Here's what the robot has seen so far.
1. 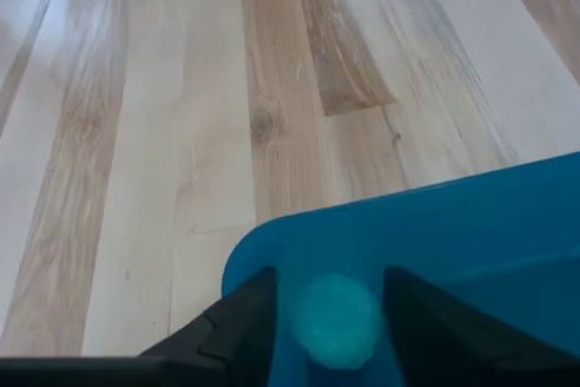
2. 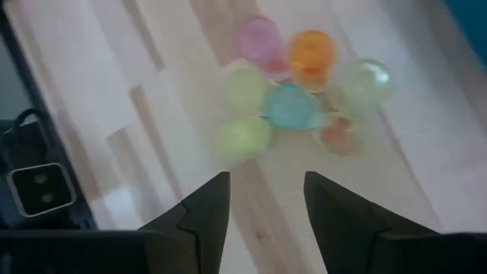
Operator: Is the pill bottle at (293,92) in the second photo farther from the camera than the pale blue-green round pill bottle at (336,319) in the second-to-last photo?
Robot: Yes.
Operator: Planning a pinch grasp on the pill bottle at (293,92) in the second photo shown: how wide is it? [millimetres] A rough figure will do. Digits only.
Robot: 27
